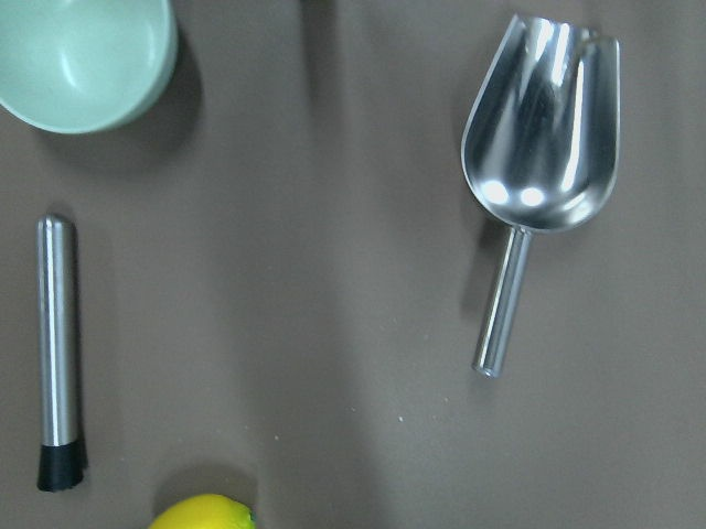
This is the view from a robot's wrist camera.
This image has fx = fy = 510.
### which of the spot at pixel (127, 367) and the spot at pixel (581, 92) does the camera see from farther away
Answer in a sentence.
Comparing the spot at pixel (127, 367) with the spot at pixel (581, 92), the object at greater depth is the spot at pixel (127, 367).

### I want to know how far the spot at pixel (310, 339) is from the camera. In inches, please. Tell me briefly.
The spot at pixel (310, 339) sits 15.1 inches from the camera.

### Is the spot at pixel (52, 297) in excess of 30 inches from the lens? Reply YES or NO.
NO

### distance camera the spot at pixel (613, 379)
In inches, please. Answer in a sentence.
Measured from the camera, the spot at pixel (613, 379) is 14.6 inches away.

